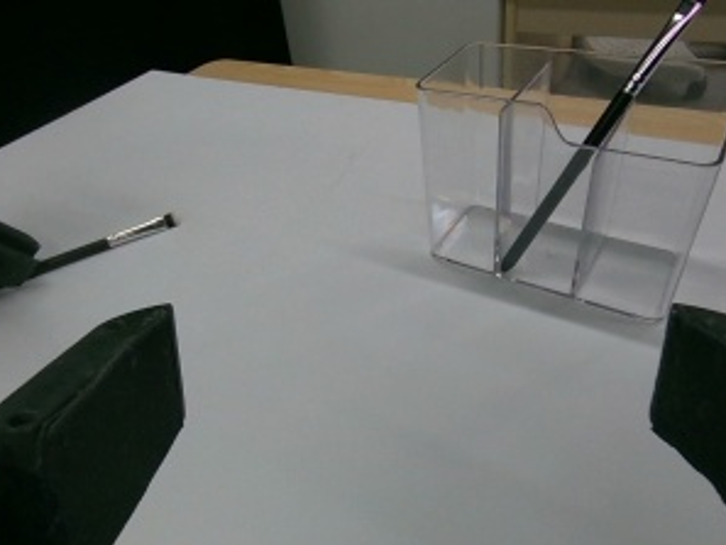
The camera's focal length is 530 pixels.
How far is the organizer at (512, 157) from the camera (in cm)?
22.0
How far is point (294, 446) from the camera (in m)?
0.23
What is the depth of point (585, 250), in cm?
24.6
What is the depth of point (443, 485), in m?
0.21
